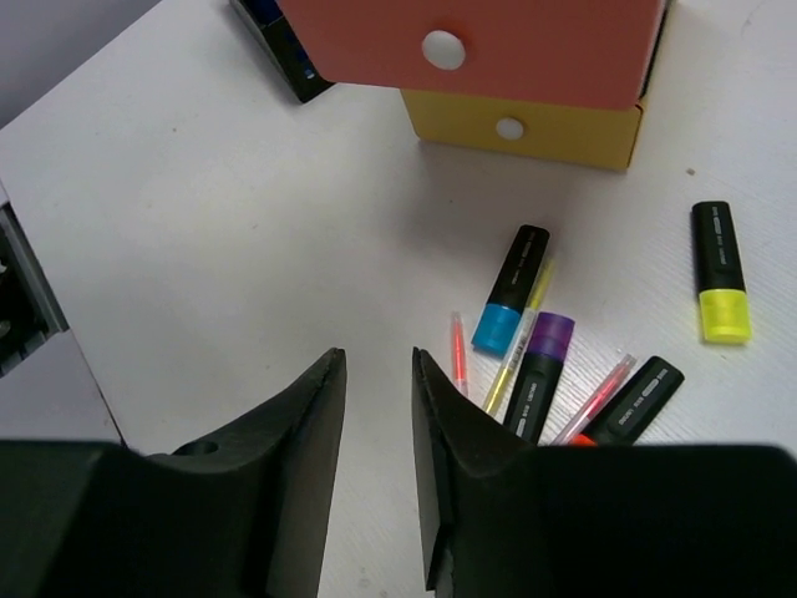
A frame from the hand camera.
How far is the yellow pen at (518, 343) from where the picture was taken in m? 0.348
In which direction and by how much should the end effector translate sideways to align with the pink pen at (618, 374) in m? Positive means left. -0.152
By how much should the gripper move forward to bring its tips level with the yellow-capped highlighter at (717, 262) in m? 0.150
How far must the fingertips go to be at the blue-capped highlighter at (507, 299) in m? 0.224
Sideways move to line up with the yellow pen at (518, 343), please. Use m. Count left as positive. -0.091
tcp to the pink pen at (618, 374) along the approach axis, how far
Use m. 0.089
